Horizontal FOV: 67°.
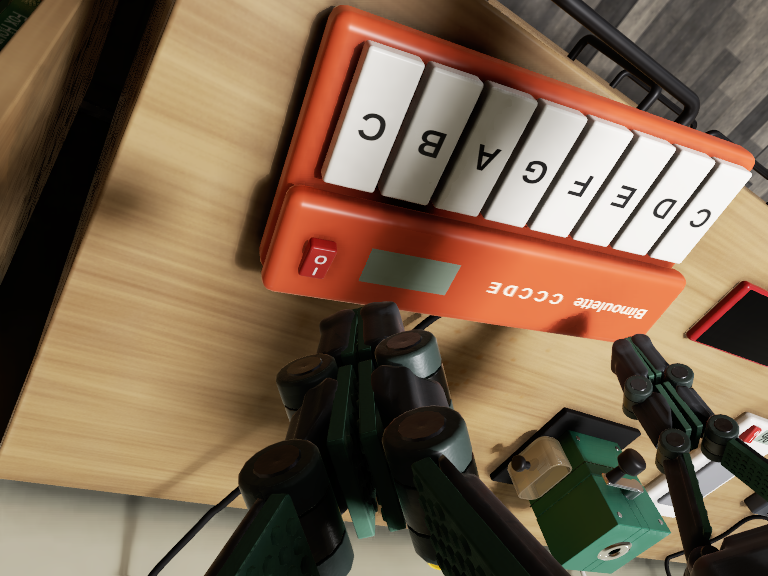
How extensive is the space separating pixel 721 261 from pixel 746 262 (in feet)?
0.09

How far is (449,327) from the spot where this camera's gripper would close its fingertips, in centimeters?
30.1

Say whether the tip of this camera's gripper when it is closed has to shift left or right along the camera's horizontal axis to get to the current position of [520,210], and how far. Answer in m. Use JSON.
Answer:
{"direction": "right", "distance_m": 0.087}

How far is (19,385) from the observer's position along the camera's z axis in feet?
1.84

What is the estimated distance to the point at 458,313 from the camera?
1.281ft

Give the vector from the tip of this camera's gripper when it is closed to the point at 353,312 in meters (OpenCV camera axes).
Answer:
(-0.005, -0.015, 0.009)

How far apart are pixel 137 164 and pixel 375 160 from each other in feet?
0.44

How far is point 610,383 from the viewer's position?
0.56 m

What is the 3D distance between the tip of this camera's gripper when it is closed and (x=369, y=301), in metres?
0.20

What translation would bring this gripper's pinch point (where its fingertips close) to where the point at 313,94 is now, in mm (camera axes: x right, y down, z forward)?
(-31, -122, 130)

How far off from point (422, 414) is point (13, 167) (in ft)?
1.11

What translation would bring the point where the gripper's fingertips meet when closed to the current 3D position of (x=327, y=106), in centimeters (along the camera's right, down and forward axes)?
(-2.4, -11.6, 13.2)

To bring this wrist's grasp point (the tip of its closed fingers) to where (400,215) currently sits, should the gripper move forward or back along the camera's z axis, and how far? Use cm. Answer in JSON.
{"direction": "forward", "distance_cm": 16.7}

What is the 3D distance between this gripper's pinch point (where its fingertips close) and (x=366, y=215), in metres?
0.17

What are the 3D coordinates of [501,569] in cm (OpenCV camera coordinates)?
(1.5, 3.6, 7.4)

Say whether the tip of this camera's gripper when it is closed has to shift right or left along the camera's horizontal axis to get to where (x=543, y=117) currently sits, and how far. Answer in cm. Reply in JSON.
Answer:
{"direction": "right", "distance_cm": 9.1}

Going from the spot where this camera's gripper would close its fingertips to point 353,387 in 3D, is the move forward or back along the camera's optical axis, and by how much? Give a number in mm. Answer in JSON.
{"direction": "back", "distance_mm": 31}

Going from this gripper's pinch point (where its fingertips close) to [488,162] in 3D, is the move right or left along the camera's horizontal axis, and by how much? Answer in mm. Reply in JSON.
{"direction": "right", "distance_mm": 63}

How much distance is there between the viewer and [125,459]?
486mm

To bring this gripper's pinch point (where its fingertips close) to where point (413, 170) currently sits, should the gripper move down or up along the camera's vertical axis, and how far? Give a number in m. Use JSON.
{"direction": "up", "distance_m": 0.087}
